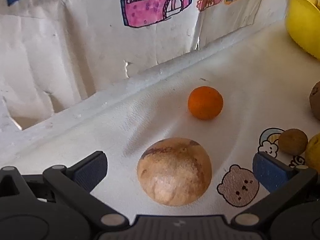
Of the two, the round tan mottled fruit at (174, 172) and the small orange at (205, 103), the farther is the small orange.
From the white-covered tabletop at (255, 69) to the smaller brown fruit at (292, 141) it is 139 millimeters.
From where the picture was taken, the smaller brown fruit at (292, 141) is about 195 millimeters away.
A grasp on the round tan mottled fruit at (174, 172) requires a jaw opening of about 50 millimeters.
The estimated width of the small orange at (205, 103) is 35 millimeters.
The round tan mottled fruit at (174, 172) and the small orange at (205, 103) are 90 millimeters apart.
